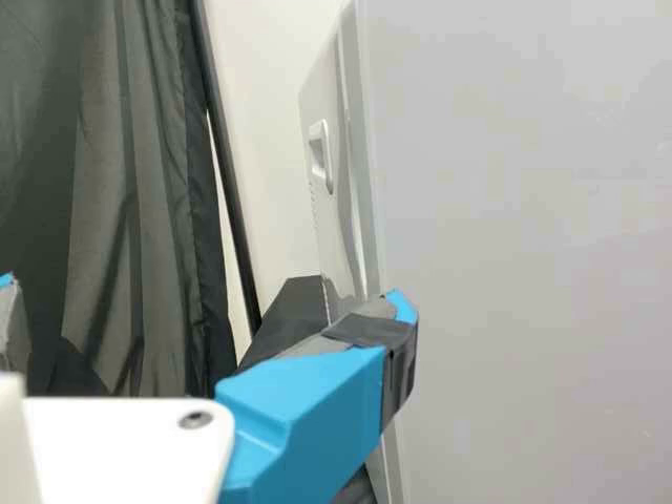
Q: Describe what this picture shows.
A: A gripper with coloured fingers is in front of a large pale flat panel, with draped cloth hanging on the left.
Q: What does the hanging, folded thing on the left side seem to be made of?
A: It seems to be made of fabric.
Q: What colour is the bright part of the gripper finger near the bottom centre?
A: Bright blue
Q: Identify whichever of the point @ (504, 232) and the dark curtain @ (106, 189) lies farther from the camera. Tell me briefly.
A: the dark curtain
